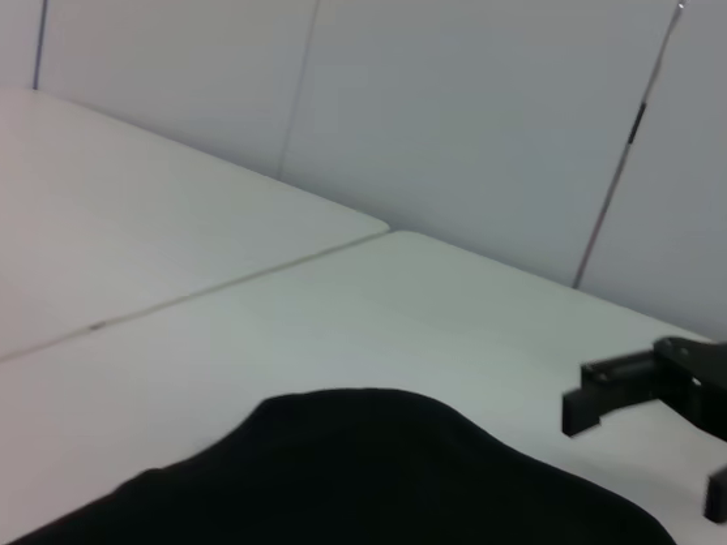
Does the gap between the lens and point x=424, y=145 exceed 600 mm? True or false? True.
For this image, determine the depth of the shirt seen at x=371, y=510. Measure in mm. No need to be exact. 379
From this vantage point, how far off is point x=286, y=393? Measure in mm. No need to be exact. 471
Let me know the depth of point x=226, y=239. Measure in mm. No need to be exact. 706
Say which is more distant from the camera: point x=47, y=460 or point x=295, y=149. point x=295, y=149
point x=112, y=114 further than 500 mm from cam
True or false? True.
